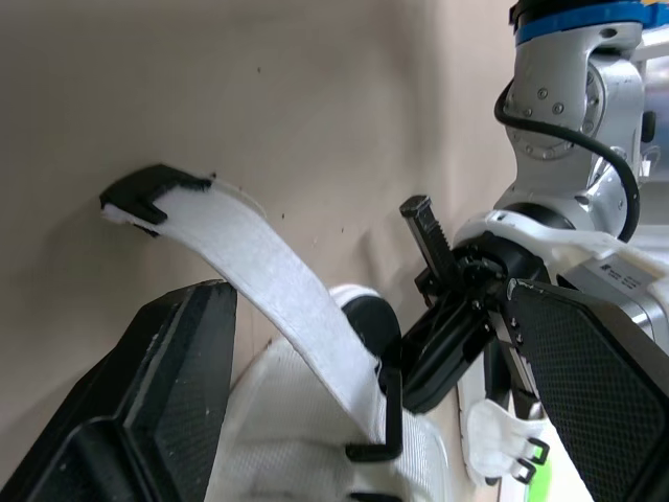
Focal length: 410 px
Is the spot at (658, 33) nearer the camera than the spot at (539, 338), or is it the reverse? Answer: spot at (539, 338)
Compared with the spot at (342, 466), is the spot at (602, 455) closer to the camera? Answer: yes
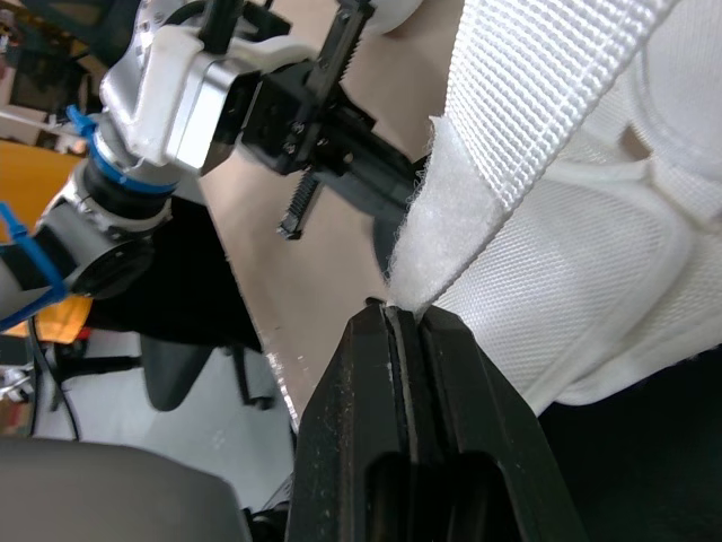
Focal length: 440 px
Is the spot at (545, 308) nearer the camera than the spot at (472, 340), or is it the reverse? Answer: spot at (472, 340)
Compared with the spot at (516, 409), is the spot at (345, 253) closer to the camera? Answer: no
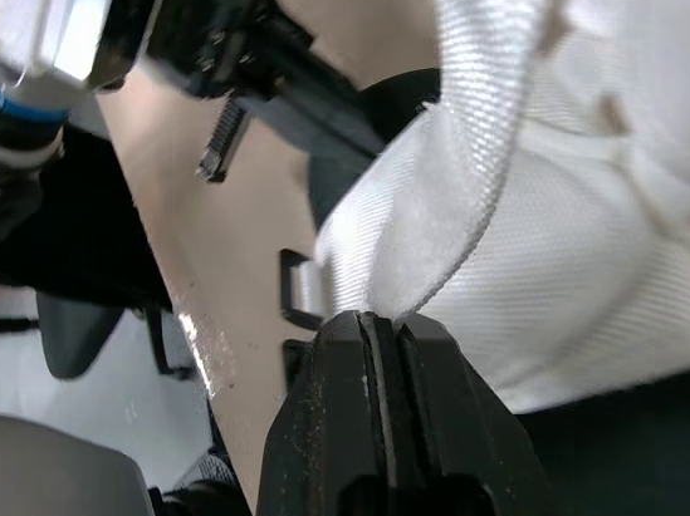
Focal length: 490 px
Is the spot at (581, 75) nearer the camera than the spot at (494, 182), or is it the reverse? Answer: spot at (494, 182)
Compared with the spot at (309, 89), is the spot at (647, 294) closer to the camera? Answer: yes
